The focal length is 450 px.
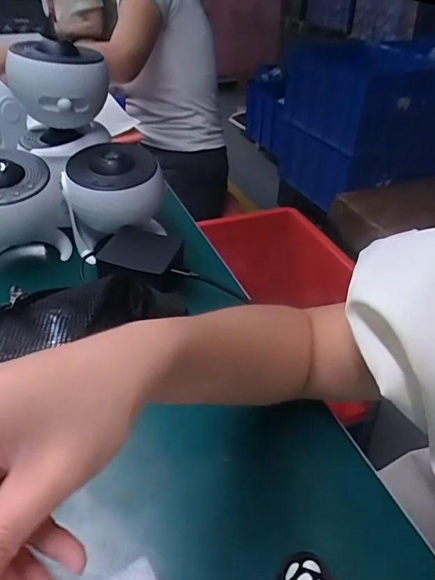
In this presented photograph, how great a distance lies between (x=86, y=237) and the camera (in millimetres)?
579

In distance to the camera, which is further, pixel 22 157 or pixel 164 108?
pixel 164 108

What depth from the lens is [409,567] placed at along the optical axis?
29.1 cm

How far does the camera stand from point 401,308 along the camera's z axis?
24.5 centimetres

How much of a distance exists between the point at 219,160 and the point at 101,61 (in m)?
0.686

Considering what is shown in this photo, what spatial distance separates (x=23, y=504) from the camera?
145 mm

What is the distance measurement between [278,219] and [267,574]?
802mm

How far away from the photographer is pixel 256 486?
1.064ft

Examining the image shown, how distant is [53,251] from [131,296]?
0.689 feet

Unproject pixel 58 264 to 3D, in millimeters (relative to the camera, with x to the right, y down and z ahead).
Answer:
(-200, -32, 560)

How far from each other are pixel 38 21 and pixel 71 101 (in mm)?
1113

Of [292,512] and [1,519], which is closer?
[1,519]

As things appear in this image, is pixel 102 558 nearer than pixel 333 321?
Yes

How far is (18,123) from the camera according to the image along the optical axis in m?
0.753

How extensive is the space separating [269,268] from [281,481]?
0.793 meters

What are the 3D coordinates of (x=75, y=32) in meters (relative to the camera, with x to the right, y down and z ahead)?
(-0.712, -1.289, 2.232)

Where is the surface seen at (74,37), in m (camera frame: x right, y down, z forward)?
(-0.725, -1.282, 2.263)

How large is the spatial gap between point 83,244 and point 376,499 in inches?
16.63

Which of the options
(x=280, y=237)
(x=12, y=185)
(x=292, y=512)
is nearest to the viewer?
(x=292, y=512)

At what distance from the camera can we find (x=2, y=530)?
14.2cm

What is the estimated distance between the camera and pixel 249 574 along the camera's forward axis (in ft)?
0.950

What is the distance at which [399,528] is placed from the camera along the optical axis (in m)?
0.305

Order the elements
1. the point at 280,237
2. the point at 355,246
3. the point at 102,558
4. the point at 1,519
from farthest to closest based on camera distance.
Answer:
the point at 355,246
the point at 280,237
the point at 102,558
the point at 1,519
